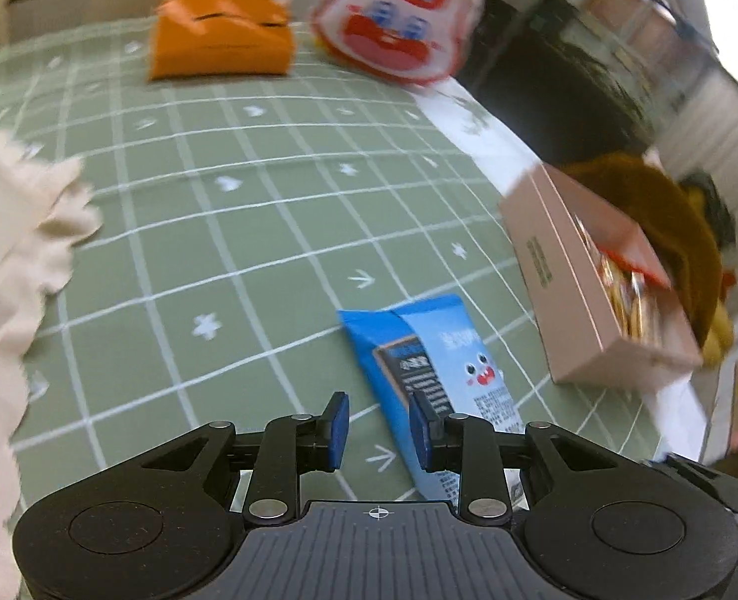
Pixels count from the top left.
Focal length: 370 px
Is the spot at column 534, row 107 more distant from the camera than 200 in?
No

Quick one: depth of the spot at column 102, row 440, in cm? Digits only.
12.3

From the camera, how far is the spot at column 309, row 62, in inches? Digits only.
15.4

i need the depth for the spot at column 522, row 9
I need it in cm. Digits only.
156.2

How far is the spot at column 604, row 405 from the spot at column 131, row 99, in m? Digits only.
0.488

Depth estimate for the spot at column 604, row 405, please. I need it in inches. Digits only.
10.2

